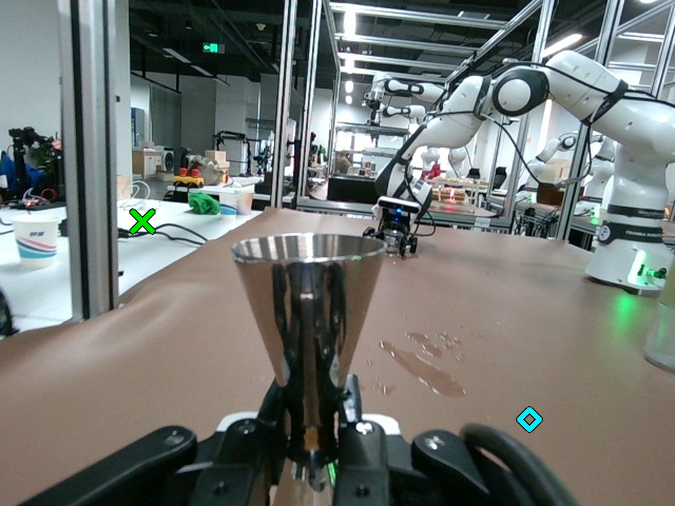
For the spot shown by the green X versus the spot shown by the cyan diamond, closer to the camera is the spot shown by the cyan diamond.
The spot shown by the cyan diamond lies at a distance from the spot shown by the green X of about one hundred sixteen centimetres.
